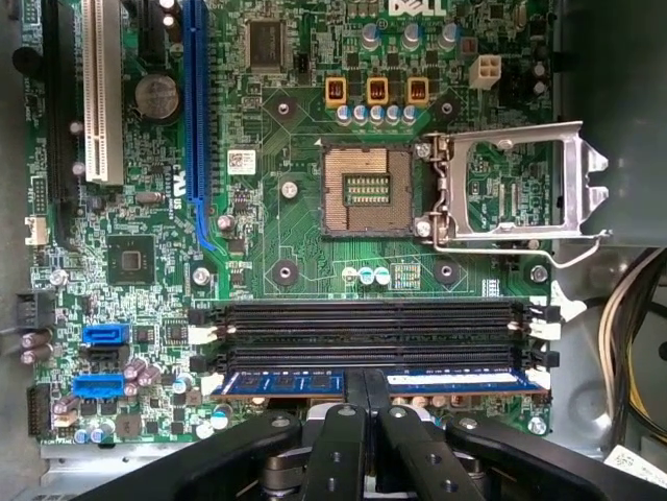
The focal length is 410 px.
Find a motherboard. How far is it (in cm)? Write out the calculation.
Pixel: (251, 223)
Opposite edges: (26, 222), (552, 216)
Size in the image = sqrt((552 - 26)**2 + (222 - 216)**2) = 526 px
Physical size ~ 24.3 cm
Depth = focal length * physical size / size in the image = 410 * 24.3 / 526 = 18.9 cm
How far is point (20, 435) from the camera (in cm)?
18.8
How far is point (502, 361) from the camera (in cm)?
18.8
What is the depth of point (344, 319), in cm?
18.8
